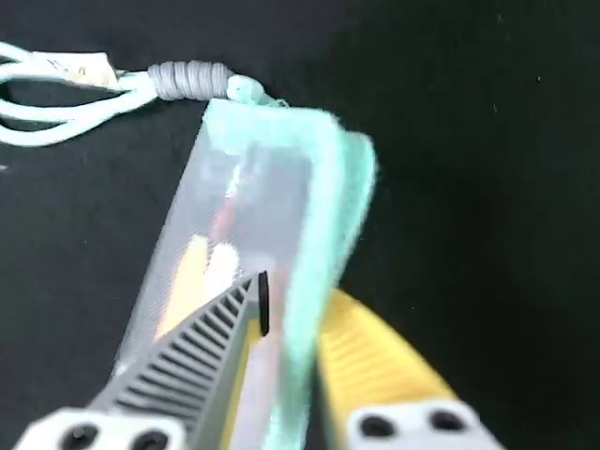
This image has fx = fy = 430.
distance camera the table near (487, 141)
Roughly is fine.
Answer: About 19 centimetres.
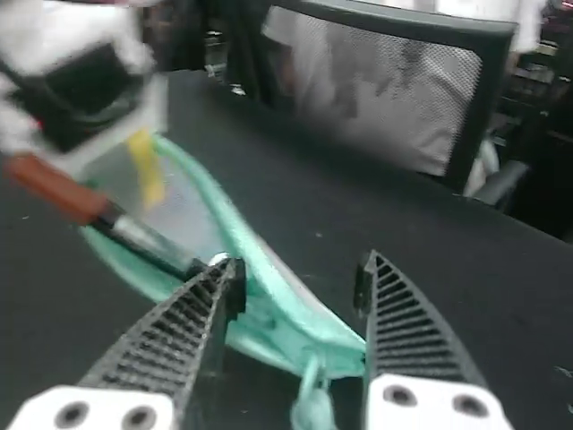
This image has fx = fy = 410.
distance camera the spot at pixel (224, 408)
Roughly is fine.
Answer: About 26 centimetres.
